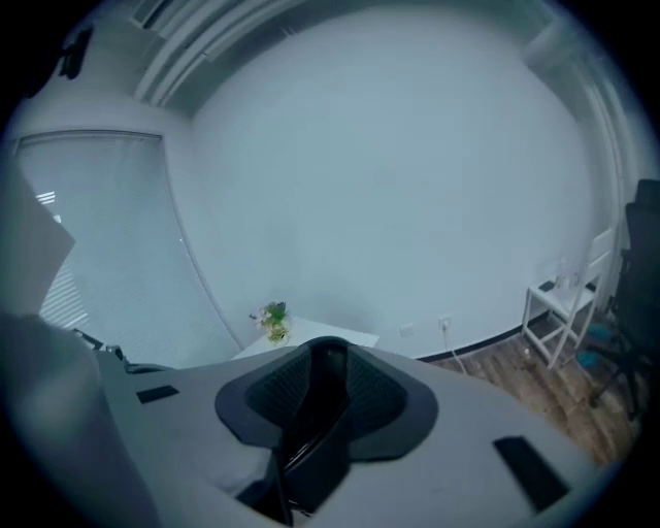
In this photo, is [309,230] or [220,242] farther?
[220,242]

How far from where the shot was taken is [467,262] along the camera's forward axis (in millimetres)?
742

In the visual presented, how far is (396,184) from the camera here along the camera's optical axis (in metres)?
0.715

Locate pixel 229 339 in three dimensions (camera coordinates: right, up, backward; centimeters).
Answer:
(-78.0, -53.7, -100.0)

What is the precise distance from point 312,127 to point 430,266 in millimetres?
1040

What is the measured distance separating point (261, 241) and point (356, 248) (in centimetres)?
64.8

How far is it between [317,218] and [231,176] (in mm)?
732

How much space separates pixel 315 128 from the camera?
2.289 feet

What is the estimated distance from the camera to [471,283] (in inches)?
30.27

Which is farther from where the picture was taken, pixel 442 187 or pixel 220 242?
pixel 220 242

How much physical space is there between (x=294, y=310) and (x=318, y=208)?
29.49 inches

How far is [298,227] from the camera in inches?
36.37

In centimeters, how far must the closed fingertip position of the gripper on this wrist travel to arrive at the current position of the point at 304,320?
79.7

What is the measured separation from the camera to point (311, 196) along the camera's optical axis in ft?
2.761

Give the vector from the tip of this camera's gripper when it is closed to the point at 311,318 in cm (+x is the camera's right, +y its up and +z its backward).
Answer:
(-14.4, -31.1, -101.5)

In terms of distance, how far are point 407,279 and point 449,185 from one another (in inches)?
22.62

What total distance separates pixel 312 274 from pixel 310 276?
2.2cm

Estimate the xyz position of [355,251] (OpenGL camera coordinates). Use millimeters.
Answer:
(133, 104, -889)

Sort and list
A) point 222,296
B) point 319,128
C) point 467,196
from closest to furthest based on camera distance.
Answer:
1. point 467,196
2. point 319,128
3. point 222,296

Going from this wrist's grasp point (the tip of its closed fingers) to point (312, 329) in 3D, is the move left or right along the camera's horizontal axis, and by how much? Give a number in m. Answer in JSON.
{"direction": "left", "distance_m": 0.089}

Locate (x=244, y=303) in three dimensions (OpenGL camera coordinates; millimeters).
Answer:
(-673, -267, -1097)

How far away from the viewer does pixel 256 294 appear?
1.180 meters

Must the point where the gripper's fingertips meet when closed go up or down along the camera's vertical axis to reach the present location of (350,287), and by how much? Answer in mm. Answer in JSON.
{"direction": "down", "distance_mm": 61}

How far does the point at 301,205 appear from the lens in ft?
2.867

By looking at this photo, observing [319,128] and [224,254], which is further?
[224,254]

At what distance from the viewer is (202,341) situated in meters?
0.861

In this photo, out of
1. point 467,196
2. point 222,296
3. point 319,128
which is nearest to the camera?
point 467,196
